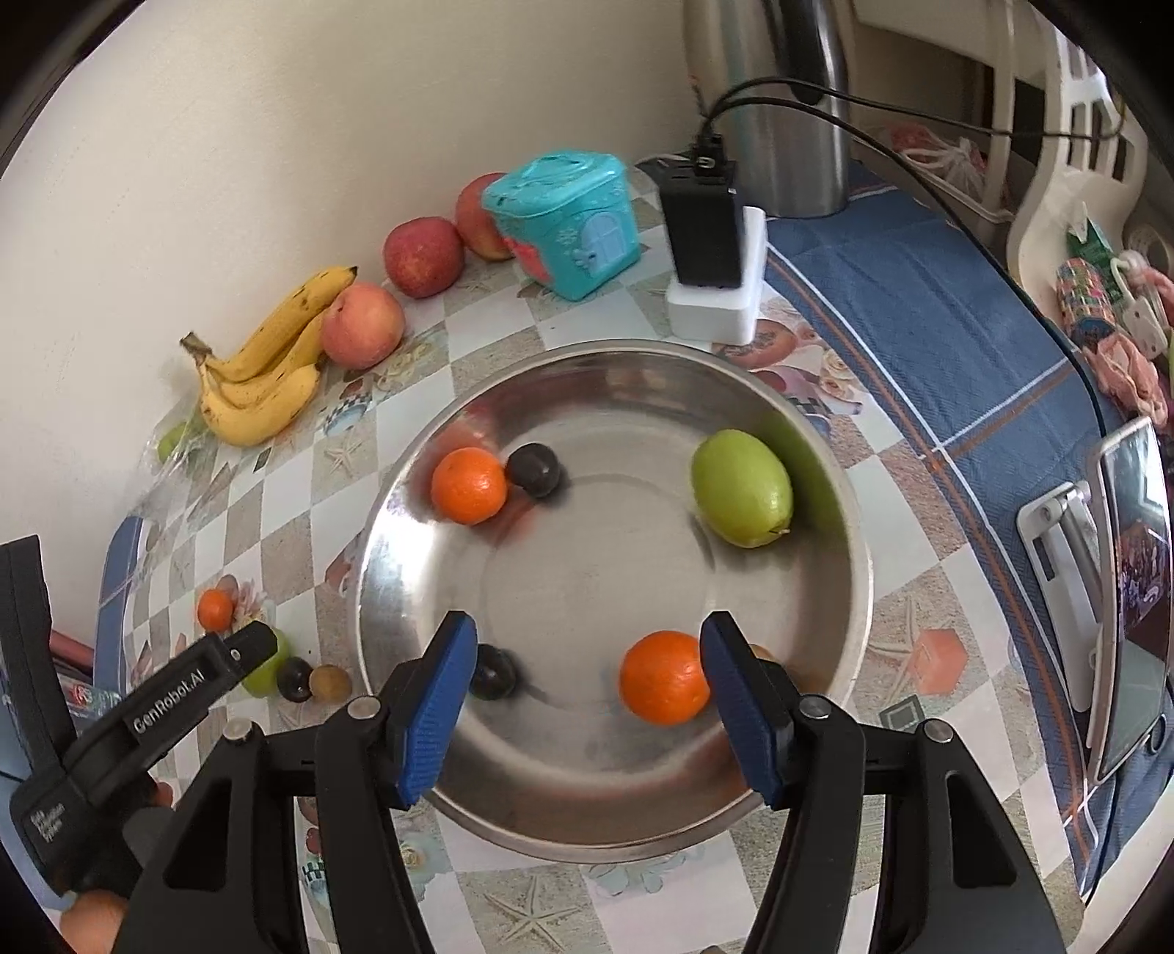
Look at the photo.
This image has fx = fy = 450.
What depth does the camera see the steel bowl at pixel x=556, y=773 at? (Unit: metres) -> Roughly 0.173 metres
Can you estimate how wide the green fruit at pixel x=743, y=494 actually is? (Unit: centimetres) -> Roughly 3.9 centimetres
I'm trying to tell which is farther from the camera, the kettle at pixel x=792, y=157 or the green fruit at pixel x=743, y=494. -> The kettle
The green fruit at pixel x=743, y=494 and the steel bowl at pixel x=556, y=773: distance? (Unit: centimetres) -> Roughly 14.3 centimetres
